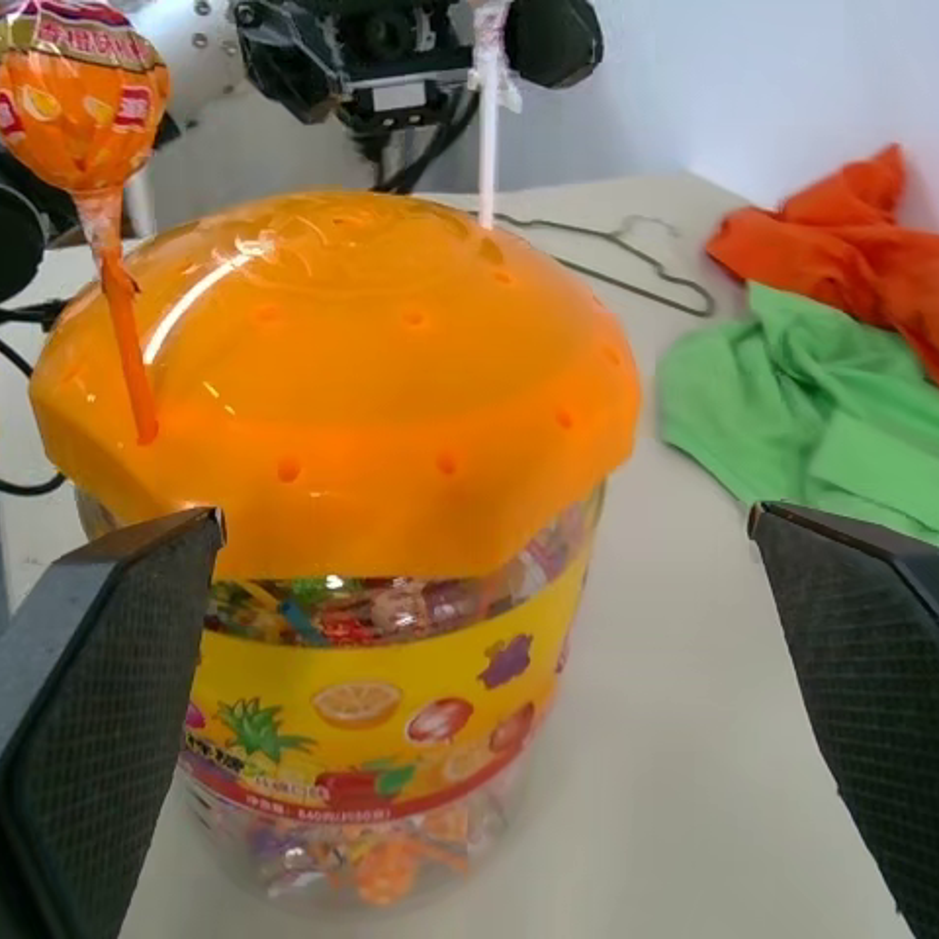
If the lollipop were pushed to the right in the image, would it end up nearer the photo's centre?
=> yes
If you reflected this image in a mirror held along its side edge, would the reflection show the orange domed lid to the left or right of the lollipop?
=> left
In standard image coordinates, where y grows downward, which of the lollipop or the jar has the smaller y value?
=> the lollipop
